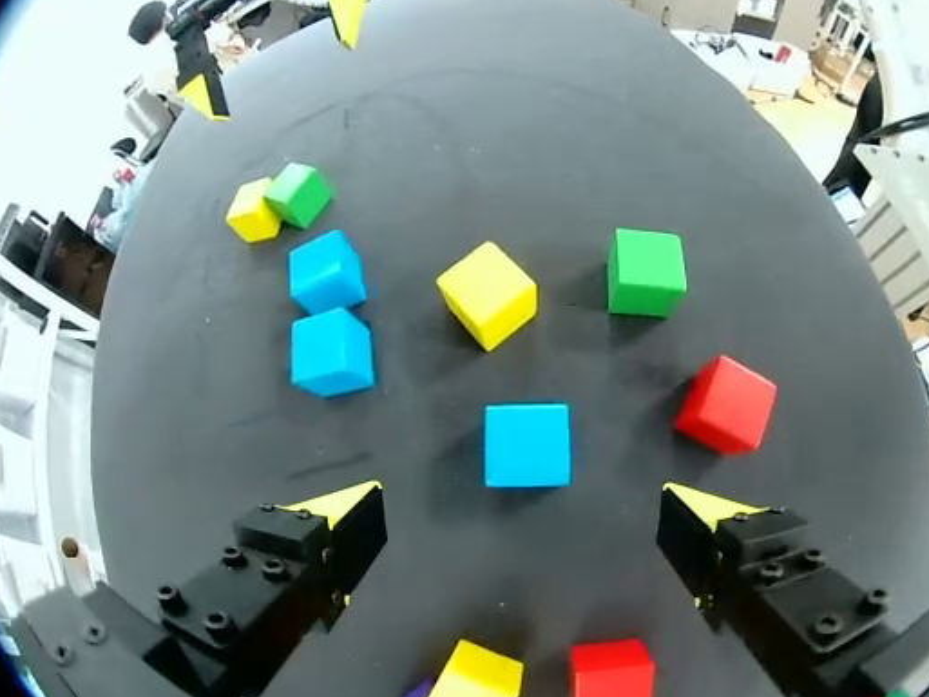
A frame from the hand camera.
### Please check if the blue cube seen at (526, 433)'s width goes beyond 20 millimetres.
Yes

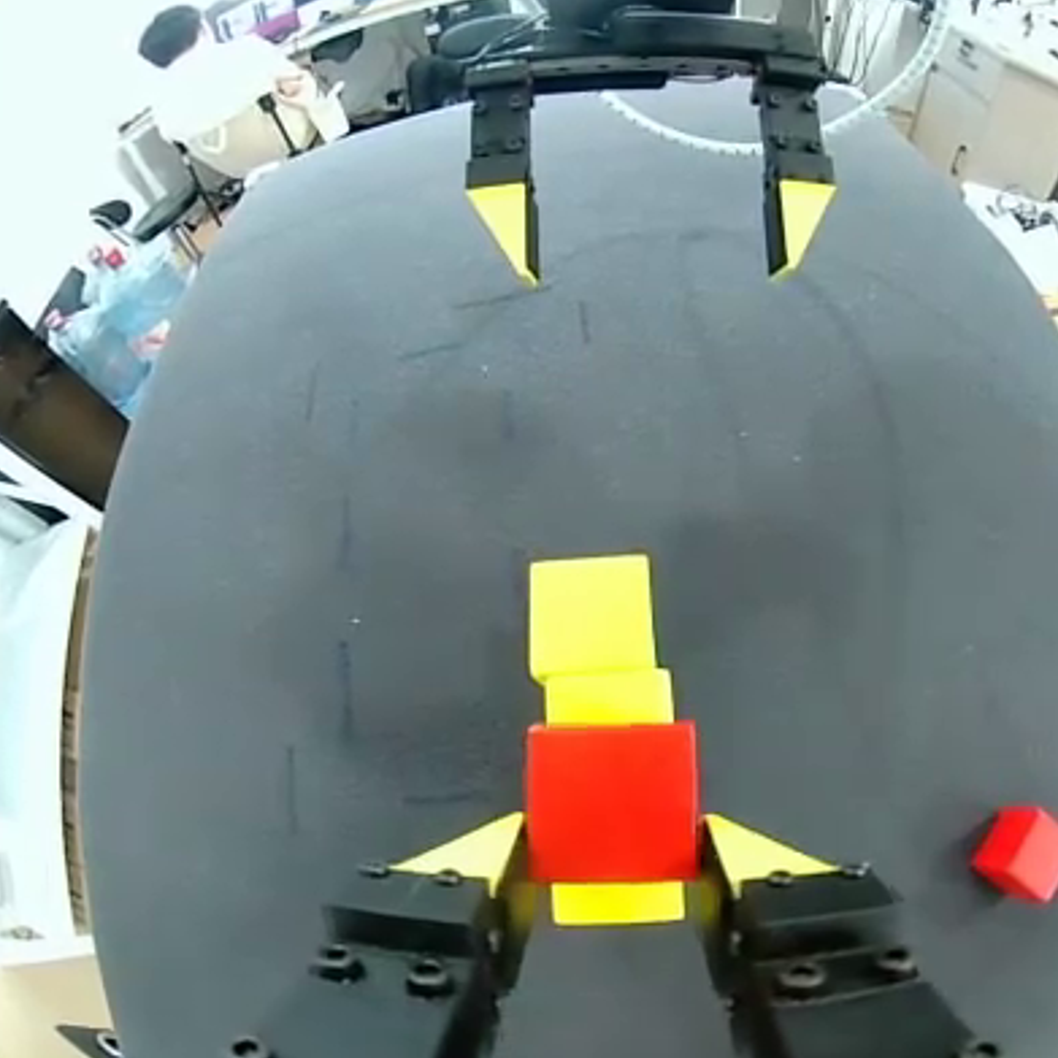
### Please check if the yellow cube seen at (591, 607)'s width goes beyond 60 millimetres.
No

